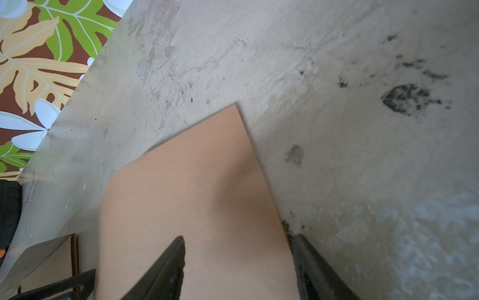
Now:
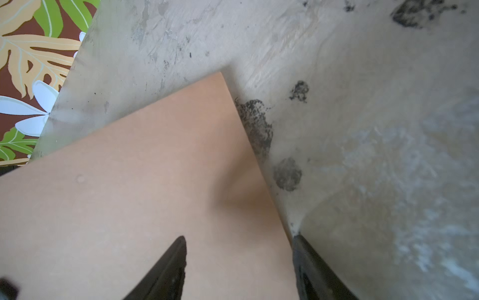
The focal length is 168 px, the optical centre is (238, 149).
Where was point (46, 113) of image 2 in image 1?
[45, 129]
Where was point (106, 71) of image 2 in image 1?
[109, 99]
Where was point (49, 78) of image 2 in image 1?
[52, 97]
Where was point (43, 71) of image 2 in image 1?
[47, 91]
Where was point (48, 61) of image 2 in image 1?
[53, 82]
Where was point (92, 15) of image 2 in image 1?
[102, 44]
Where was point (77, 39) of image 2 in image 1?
[85, 63]
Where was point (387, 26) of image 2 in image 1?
[378, 107]
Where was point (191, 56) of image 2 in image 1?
[193, 101]
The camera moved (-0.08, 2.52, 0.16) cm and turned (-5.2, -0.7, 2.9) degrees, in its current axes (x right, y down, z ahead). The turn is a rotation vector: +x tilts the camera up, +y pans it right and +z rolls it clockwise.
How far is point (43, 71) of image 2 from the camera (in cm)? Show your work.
Same point in image 1: (47, 91)
Lens distortion: small, but non-square pixels can throw off triangulation
Depth by eye ≈ 38.0 cm
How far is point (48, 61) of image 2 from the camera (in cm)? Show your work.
Same point in image 1: (53, 82)
Lens distortion: small, but non-square pixels can throw off triangulation
Depth by eye ≈ 36.8 cm
